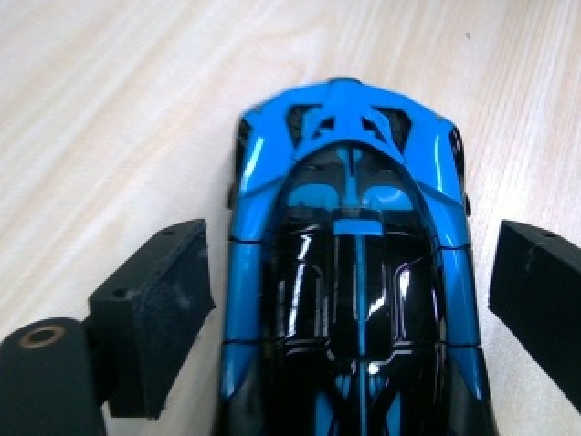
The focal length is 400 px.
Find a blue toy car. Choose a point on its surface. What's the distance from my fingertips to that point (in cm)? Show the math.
Where the fingertips would meet: pixel (350, 243), depth ≈ 11.4 cm
Blue toy car: pixel (351, 354), depth ≈ 7.2 cm
Ahead = object depth - fingertip depth = 7.2 - 11.4 = -4.2 cm
Right of the fingertips ≈ -0.3 cm
Down from the fingertips ≈ 1.8 cm
Straight-line distance = √(ahead² + right² + down²) = √((-4.2)² + (-0.3)² + 1.8²) = 4.6 cm
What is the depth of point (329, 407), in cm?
7.1
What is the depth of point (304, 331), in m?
0.075
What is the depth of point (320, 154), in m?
0.097
